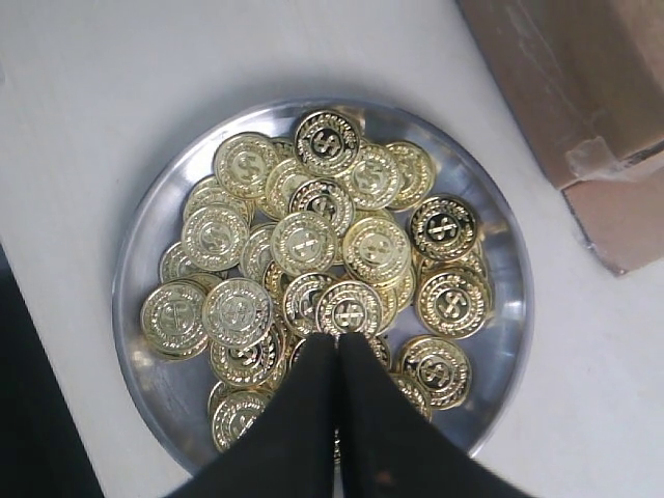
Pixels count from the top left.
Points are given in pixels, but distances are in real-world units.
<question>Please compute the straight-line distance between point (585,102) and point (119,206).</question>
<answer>Best guess: 22.2 centimeters.</answer>
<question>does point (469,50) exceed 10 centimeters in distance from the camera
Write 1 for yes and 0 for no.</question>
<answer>1</answer>
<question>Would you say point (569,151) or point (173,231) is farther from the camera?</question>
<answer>Point (173,231) sits farther back.</answer>
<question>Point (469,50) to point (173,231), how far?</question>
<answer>It's about 18.1 centimeters.</answer>
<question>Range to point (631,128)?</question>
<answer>Approximately 17.9 centimeters.</answer>
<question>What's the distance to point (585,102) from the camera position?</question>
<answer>Somewhere near 19.8 centimeters.</answer>
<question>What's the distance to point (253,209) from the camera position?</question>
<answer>Its depth is about 26.3 centimeters.</answer>
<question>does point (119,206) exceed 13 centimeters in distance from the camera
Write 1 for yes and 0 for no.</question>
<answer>1</answer>
